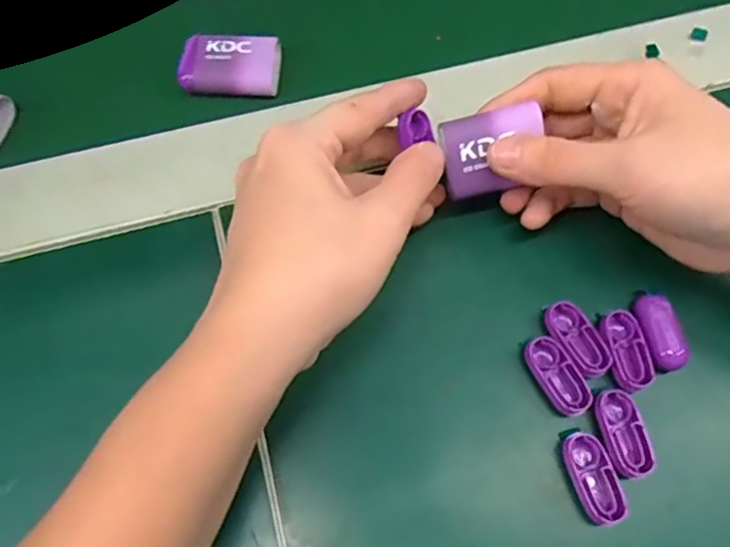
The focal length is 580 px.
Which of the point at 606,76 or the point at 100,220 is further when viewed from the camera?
the point at 100,220

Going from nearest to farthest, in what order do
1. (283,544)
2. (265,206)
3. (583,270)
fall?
(265,206) < (283,544) < (583,270)

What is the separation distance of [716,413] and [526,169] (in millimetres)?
135

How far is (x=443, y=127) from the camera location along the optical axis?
0.794 feet

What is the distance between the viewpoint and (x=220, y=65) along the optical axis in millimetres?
299

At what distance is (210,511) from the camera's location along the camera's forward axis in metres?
0.185

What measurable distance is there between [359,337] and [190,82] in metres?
0.159

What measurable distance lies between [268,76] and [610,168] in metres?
0.178

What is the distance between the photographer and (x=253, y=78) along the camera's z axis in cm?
29.8

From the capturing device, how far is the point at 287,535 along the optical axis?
0.225 metres

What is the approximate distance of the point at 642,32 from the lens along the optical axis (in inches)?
12.28

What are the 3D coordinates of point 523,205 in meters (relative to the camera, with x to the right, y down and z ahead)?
(0.070, -0.030, 0.255)

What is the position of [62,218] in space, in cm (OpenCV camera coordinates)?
(-14.5, -2.7, 27.6)

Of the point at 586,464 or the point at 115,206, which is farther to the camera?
the point at 115,206

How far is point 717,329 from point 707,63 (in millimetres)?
156

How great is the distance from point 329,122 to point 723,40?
0.240 meters

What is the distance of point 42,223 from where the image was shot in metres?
0.274

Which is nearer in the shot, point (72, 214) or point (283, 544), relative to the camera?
point (283, 544)

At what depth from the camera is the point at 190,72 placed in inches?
11.81

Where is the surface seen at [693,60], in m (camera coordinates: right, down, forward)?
(0.179, -0.116, 0.313)

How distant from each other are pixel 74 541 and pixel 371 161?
181 mm

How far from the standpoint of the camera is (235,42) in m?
0.306

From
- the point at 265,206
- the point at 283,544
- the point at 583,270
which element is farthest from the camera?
the point at 583,270
